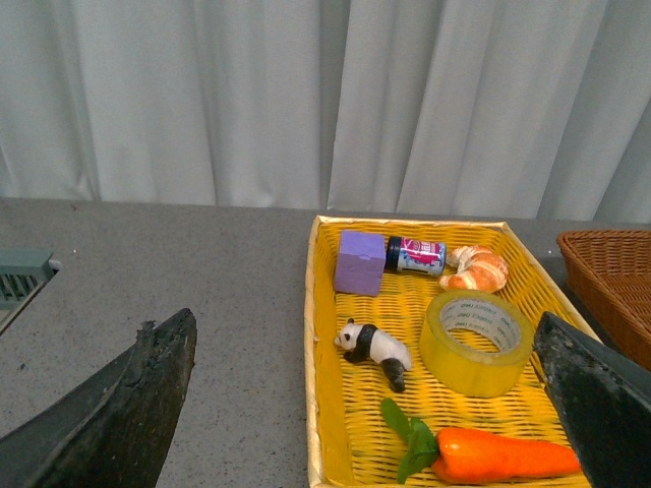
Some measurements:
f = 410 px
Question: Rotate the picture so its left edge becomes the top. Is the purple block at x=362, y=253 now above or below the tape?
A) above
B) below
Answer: A)

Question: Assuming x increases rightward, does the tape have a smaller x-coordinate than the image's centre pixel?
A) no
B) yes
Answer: A)

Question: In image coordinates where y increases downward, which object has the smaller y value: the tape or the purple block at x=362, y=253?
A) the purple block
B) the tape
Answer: A)

